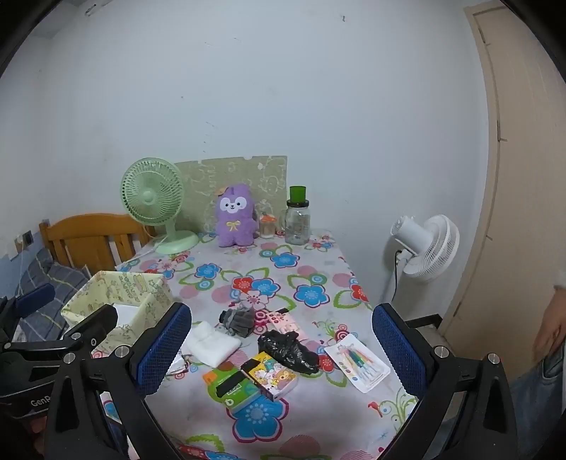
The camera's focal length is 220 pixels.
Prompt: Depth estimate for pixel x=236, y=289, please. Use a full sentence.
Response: The distance between the lens and pixel x=236, y=289 is 49.3 cm.

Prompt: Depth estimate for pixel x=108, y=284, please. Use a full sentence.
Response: The distance between the lens and pixel x=108, y=284 is 37.5 cm.

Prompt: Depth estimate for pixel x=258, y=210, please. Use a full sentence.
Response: The distance between the lens and pixel x=258, y=210 is 80.9 cm.

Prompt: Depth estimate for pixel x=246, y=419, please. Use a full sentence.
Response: The distance between the lens and pixel x=246, y=419 is 21.7 cm.

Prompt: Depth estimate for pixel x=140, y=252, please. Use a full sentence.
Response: The distance between the lens and pixel x=140, y=252 is 66.0 cm.

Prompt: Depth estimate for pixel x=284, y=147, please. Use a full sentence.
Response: The distance between the lens and pixel x=284, y=147 is 71.7 cm.

